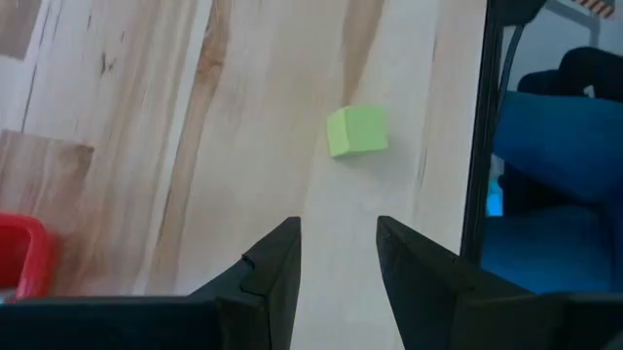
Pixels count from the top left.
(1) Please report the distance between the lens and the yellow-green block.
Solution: Somewhere near 20.2 centimeters.
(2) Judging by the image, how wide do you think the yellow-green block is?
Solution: About 4.1 centimeters.
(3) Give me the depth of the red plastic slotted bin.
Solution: Maybe 14.5 centimeters.
